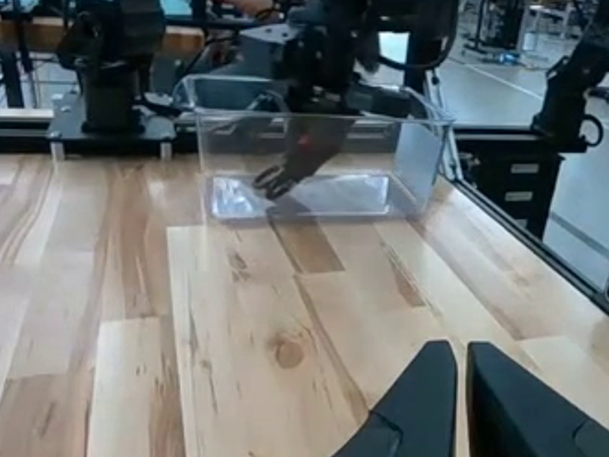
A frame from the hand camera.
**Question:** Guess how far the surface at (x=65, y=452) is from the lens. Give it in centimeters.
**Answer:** 31 centimeters

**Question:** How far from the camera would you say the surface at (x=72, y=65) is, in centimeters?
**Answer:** 70 centimeters

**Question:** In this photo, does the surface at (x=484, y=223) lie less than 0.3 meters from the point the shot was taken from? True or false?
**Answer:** false

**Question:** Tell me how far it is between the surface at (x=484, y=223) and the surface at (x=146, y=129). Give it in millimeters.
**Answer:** 398 millimeters

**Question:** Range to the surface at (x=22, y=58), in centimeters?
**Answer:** 171 centimeters

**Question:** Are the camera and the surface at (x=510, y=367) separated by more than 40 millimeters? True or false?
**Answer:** true

